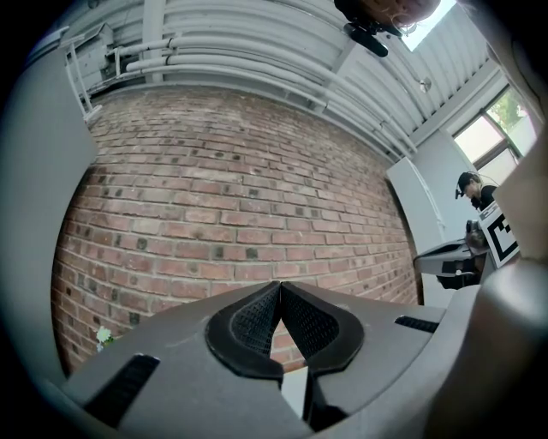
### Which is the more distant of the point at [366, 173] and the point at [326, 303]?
the point at [366, 173]

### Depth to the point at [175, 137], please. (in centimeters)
46.4 centimeters

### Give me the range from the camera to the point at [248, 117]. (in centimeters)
69.2 centimeters

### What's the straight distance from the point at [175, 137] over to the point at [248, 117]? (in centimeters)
45.9 centimeters

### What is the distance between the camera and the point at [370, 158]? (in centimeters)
117.2 centimeters

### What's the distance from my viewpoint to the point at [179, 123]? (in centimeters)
50.3 centimeters

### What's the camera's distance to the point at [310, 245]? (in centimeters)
49.7 centimeters

